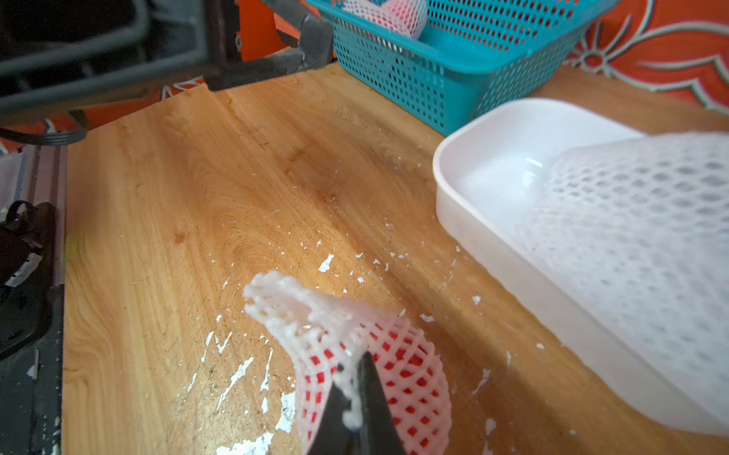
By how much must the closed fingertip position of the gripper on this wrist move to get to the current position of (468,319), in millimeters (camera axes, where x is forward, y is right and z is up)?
(113, 91, -24)

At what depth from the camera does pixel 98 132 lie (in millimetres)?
447

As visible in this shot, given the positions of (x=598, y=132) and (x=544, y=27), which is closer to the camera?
(x=598, y=132)

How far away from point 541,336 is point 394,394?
0.543 feet

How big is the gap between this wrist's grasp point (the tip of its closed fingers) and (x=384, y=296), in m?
0.13

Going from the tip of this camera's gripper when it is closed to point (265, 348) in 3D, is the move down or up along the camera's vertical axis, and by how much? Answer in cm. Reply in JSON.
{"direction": "down", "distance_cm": 4.8}

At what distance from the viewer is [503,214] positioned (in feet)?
0.85

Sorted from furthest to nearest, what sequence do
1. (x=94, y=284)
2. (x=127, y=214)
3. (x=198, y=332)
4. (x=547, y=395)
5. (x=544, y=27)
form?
(x=544, y=27) → (x=127, y=214) → (x=94, y=284) → (x=198, y=332) → (x=547, y=395)

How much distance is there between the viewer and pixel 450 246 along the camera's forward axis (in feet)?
0.81

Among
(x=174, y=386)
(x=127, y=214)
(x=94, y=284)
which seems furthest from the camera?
(x=127, y=214)

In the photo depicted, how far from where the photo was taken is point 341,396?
0.07m

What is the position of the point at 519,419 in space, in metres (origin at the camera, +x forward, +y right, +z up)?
(0.169, 0.109, -0.123)

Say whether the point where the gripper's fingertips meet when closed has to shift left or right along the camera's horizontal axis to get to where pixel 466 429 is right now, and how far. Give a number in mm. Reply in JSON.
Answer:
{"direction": "right", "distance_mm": 72}

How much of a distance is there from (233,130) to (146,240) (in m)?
0.20

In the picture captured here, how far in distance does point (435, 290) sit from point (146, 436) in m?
0.24

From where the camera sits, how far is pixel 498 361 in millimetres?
189

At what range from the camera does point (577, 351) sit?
175mm

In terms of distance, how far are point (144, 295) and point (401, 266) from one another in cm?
25.5

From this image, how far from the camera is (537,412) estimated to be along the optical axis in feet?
0.56

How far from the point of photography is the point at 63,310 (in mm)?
254

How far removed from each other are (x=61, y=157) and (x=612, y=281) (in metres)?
0.70

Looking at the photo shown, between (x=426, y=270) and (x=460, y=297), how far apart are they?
3.4 cm

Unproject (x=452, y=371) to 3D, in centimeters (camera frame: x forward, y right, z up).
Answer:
(18.8, 7.1, -10.4)

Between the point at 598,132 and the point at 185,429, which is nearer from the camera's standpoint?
the point at 185,429

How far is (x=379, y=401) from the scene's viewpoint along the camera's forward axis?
0.07 m

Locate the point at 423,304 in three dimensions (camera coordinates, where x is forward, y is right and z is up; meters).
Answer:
(0.219, 0.058, -0.066)

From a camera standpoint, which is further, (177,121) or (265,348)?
(177,121)
